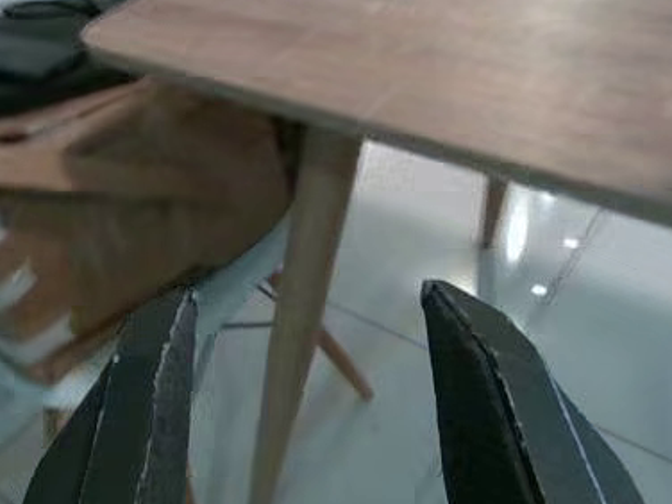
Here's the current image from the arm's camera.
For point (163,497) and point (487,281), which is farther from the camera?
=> Point (487,281)
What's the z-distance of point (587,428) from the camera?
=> ~82 millimetres
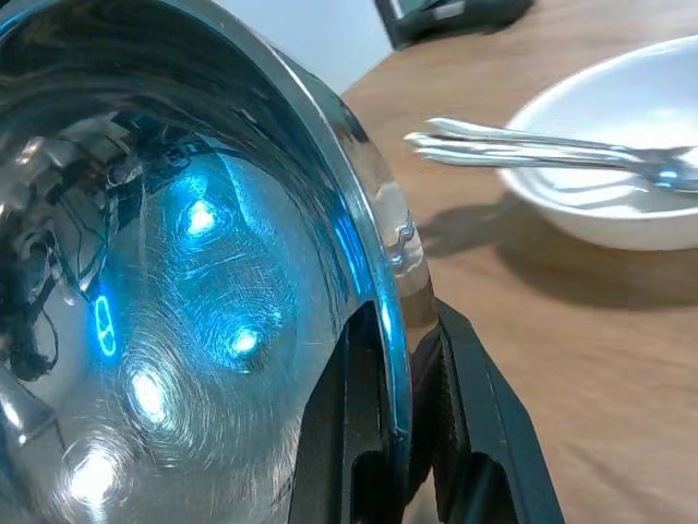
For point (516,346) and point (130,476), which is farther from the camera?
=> Point (516,346)
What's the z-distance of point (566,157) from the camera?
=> ~232 millimetres
